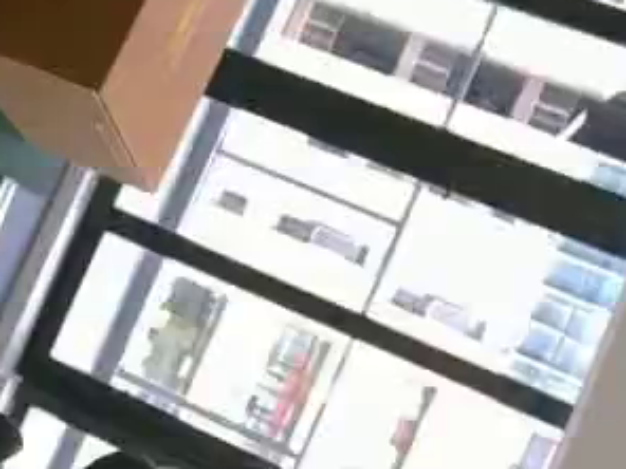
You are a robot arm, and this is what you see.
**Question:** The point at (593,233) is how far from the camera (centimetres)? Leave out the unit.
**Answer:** 283.5

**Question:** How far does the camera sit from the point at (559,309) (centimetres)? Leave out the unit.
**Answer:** 282.8

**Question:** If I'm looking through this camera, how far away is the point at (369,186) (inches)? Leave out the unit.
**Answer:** 112.5

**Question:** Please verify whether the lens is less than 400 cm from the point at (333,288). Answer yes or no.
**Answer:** Yes.

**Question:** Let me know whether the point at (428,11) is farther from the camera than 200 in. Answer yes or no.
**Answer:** No.

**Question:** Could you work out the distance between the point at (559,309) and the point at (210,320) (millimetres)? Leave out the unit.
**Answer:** 1009

